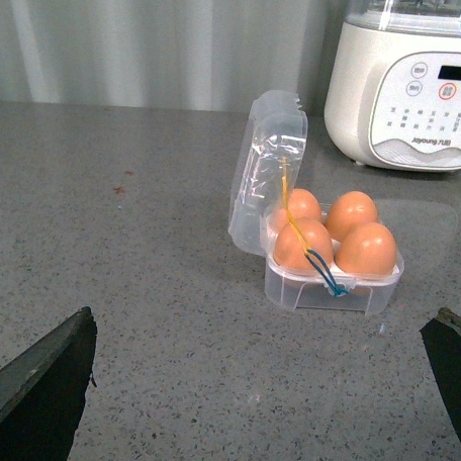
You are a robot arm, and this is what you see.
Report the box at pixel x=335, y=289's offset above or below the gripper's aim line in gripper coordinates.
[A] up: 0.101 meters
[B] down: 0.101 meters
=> [B]
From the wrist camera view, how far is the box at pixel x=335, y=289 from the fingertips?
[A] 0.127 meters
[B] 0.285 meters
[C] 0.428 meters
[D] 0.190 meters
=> [D]
